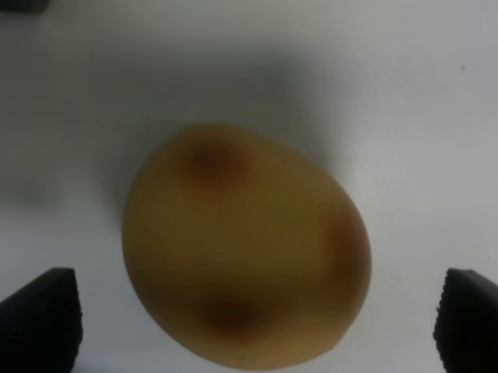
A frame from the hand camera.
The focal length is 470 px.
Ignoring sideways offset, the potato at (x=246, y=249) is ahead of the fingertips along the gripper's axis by 0.005 m.
